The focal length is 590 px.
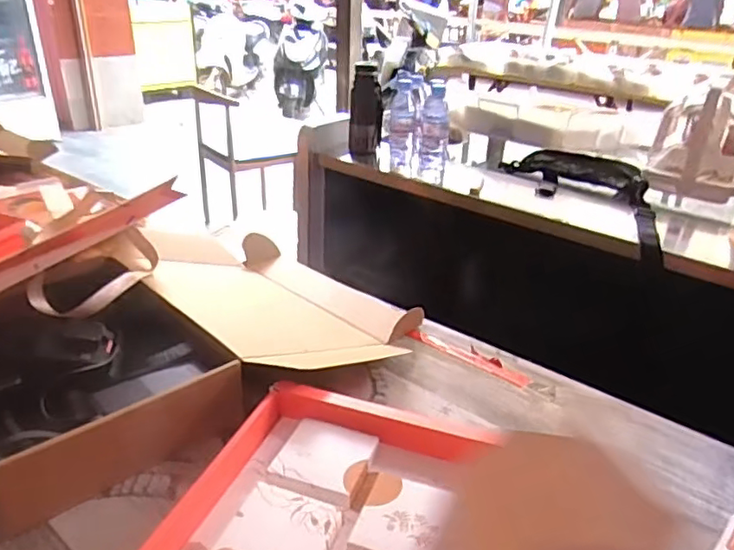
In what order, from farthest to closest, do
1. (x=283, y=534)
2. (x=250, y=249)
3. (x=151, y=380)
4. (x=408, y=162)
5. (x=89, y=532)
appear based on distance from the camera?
(x=408, y=162)
(x=250, y=249)
(x=151, y=380)
(x=89, y=532)
(x=283, y=534)

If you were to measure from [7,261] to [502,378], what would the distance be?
66.3cm

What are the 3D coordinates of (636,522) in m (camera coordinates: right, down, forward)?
(0.091, 0.084, 0.201)

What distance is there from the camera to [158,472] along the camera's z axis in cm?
63.0

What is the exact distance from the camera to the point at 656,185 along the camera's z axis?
128.3 cm

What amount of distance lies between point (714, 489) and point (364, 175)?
1.00 m

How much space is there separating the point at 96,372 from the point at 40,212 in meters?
0.68

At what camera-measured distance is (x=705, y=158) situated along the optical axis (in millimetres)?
1371

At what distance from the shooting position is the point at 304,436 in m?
0.61

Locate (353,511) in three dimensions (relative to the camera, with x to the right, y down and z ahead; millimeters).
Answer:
(-12, 215, 540)

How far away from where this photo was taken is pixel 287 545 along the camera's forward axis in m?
0.49

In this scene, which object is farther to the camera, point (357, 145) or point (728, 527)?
point (357, 145)

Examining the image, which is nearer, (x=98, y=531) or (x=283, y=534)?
(x=283, y=534)

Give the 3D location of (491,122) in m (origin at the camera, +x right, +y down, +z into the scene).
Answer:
(0.329, -0.404, 1.574)

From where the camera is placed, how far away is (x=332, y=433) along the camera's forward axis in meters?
0.61

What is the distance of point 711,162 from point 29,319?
4.548ft

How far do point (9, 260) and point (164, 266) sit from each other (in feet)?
0.84

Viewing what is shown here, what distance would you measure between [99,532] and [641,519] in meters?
0.52

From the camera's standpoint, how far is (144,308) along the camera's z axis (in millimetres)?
827

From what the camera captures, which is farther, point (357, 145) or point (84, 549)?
point (357, 145)

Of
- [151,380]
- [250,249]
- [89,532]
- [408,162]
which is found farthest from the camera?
[408,162]

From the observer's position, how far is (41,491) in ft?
1.83

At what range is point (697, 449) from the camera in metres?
0.68
